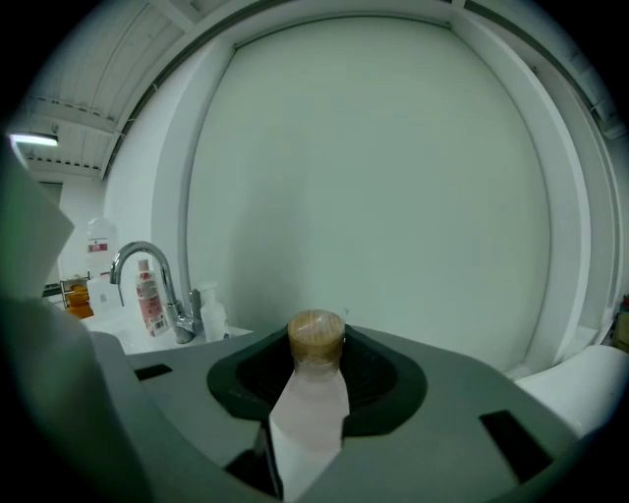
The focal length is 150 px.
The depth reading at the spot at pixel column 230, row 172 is 45.7 centimeters.
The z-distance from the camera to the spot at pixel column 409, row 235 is 33.5 centimeters.
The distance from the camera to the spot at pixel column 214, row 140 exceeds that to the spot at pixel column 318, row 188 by 9.7 centimeters.
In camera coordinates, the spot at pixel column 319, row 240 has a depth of 38.7 centimeters.
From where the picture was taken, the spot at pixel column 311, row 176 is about 39.1 centimeters away.
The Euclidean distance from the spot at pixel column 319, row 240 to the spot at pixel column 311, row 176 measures 18.3 centimeters.
